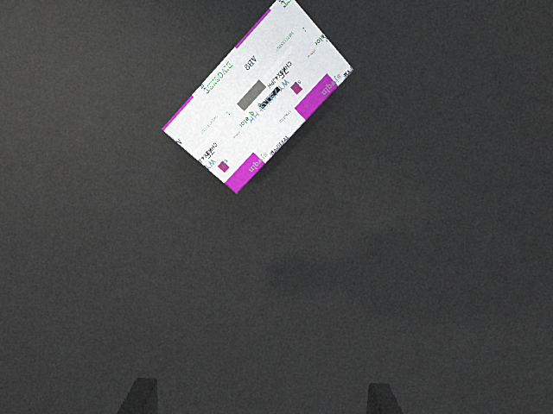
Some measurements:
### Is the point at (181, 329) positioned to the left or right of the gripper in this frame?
left

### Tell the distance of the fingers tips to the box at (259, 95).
around 0.140 m

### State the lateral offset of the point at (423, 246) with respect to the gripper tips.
0.115 m to the right

